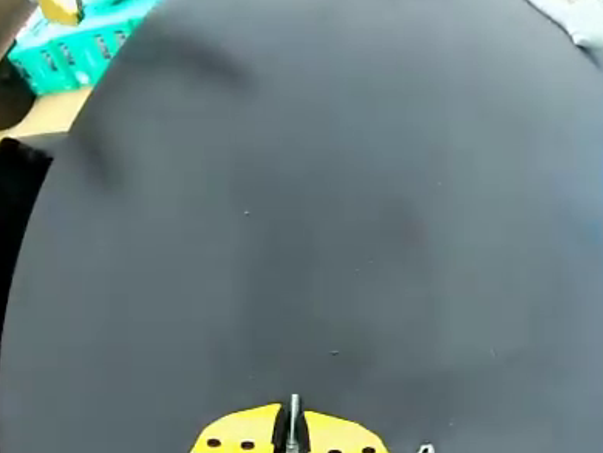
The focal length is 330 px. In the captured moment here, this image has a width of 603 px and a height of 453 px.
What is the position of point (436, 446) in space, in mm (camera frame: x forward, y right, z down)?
(109, 60, 93)

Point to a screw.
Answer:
[294, 422]

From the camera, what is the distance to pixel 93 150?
0.516 ft

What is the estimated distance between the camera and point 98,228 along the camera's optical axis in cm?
14.0

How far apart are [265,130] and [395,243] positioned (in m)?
0.085

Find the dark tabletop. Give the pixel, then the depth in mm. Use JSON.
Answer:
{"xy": [359, 183], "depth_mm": 154}

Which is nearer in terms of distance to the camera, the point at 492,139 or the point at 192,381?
the point at 192,381

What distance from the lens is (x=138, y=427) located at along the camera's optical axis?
0.107 metres

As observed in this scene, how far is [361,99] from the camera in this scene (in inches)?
6.88

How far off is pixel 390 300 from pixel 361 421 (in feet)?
0.172

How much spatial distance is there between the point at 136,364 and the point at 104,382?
0.020 meters

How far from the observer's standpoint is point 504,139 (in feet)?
0.567

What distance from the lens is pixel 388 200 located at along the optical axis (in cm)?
15.1

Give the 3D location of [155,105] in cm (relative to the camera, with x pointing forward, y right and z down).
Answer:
(16.9, -8.4, -7.2)

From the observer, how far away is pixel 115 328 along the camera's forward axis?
0.123 metres

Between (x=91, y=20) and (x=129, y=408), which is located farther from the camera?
(x=91, y=20)

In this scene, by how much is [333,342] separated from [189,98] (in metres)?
0.151

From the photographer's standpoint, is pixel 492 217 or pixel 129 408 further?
pixel 492 217

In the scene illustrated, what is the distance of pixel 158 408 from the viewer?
0.365 ft
